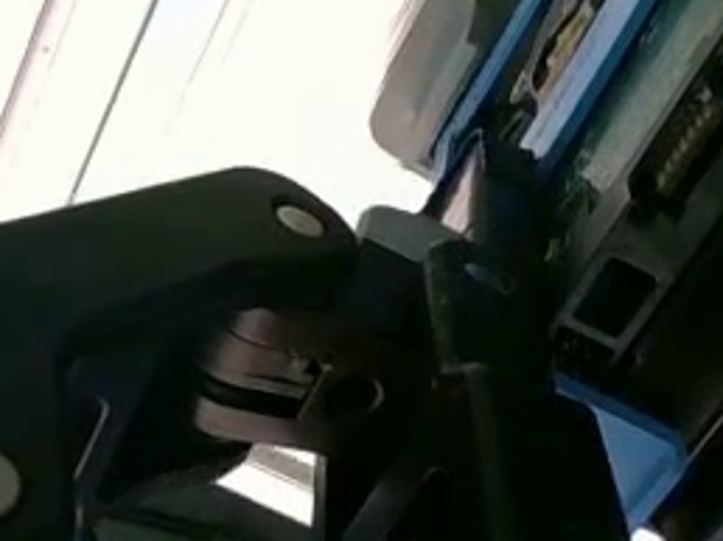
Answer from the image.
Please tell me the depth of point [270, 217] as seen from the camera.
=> Roughly 114 millimeters.
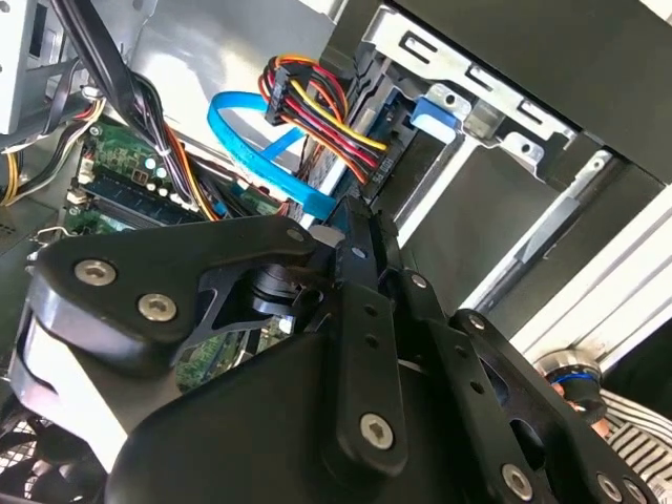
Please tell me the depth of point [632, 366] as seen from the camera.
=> Roughly 659 millimeters.
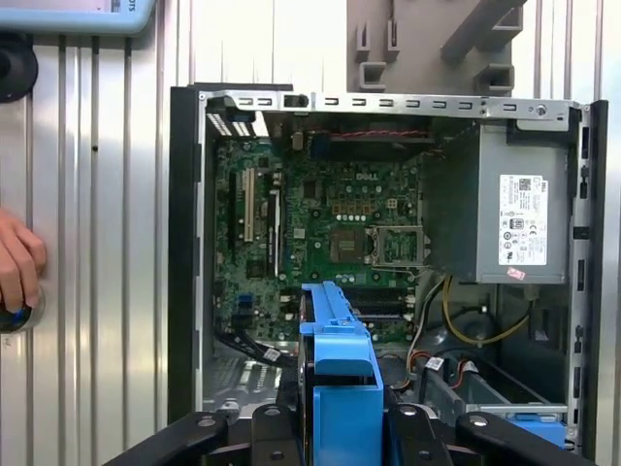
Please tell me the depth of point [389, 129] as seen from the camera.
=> Roughly 322 millimeters.
